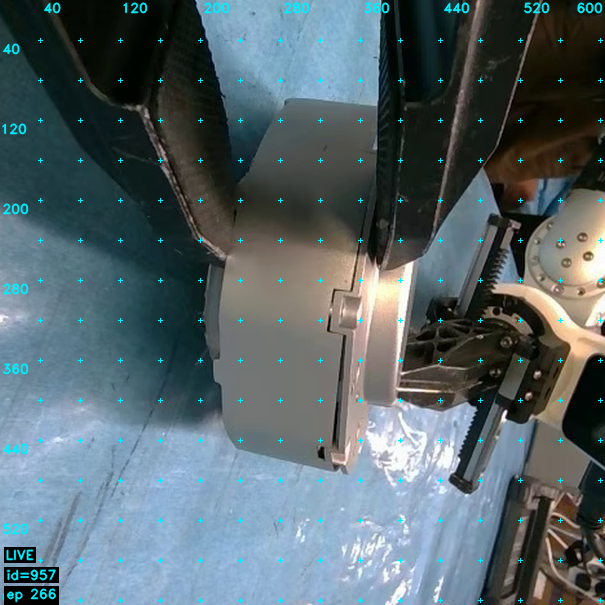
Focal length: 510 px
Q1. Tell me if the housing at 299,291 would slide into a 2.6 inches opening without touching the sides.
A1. Yes.

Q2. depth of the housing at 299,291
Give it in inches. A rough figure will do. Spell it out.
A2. Four inches.

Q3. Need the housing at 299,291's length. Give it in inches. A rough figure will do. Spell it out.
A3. Three inches.

